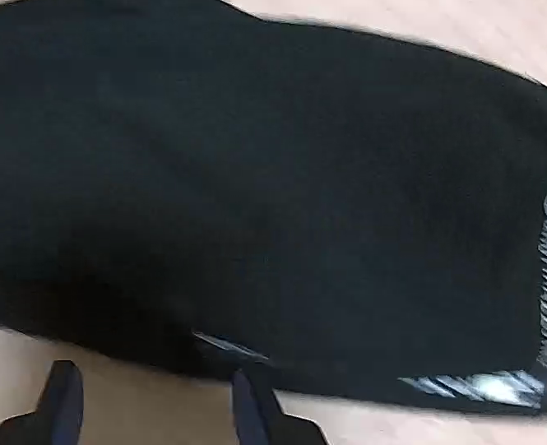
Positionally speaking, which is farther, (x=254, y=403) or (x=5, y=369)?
(x=5, y=369)

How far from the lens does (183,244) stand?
192mm

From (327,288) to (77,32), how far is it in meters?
0.179

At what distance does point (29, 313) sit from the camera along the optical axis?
17.4 centimetres

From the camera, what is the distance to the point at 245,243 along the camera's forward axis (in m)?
0.195

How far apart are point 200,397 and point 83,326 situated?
5.1 cm

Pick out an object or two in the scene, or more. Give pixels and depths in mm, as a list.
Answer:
- black pants (163, 187): 200 mm

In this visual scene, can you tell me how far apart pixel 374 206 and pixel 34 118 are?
15.5cm

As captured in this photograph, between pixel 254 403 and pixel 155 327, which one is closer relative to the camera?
pixel 254 403

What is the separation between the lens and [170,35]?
0.246 meters

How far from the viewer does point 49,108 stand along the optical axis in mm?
214

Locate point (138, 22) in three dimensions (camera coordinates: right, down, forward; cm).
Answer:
(-6.7, -10.7, 24.8)

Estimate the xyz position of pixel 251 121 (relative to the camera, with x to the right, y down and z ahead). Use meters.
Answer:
(-0.009, -0.045, 0.223)

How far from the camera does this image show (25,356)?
0.168 meters

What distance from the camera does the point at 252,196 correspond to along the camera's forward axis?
204mm

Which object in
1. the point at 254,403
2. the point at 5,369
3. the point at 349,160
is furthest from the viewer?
the point at 349,160

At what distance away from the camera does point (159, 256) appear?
188mm

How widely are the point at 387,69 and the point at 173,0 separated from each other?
0.399ft
